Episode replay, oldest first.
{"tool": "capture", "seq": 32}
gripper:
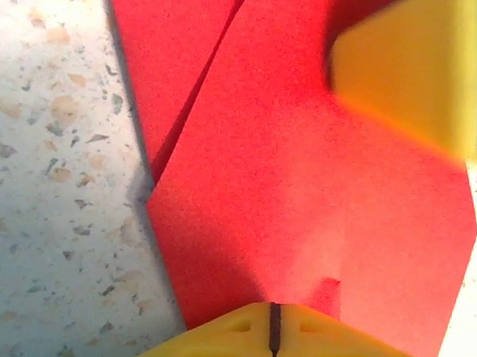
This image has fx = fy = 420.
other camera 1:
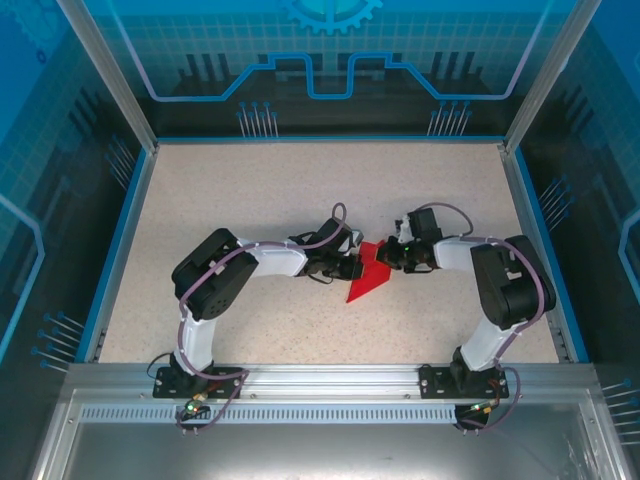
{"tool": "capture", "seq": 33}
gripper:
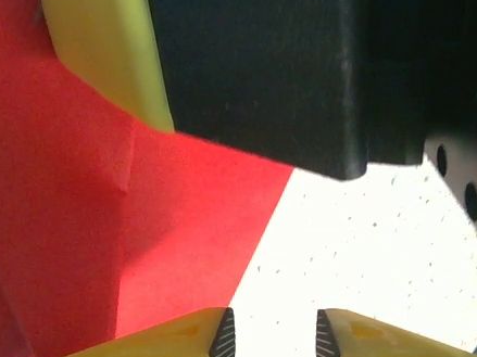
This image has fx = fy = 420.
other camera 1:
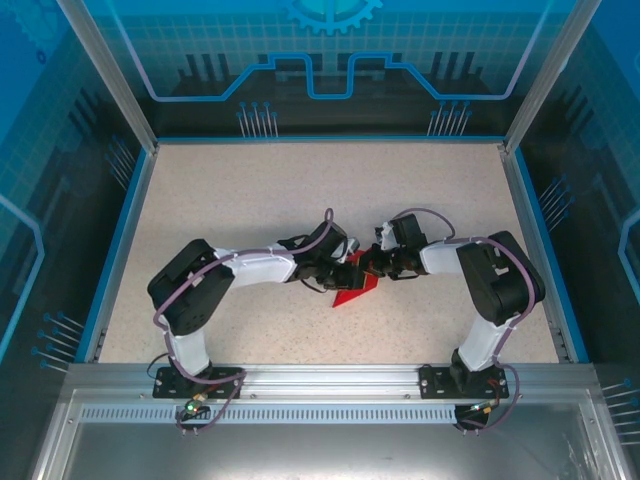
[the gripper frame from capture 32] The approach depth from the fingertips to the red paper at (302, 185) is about 0.018 m.
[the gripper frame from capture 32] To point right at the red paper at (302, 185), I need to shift 0.006 m right and 0.026 m up.
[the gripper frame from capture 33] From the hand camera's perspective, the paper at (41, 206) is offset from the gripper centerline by 0.022 m up.
